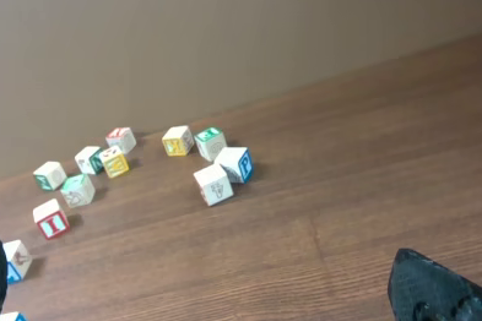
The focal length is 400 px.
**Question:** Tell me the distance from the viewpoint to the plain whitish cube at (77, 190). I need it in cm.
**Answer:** ~50.3 centimetres

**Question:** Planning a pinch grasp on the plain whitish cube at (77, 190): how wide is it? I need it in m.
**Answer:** ~0.039 metres

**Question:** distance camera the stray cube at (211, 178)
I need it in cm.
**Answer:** ~42.2 centimetres

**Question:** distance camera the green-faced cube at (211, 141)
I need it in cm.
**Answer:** ~50.2 centimetres

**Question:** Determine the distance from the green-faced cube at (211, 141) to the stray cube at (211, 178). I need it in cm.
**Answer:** ~8.7 centimetres

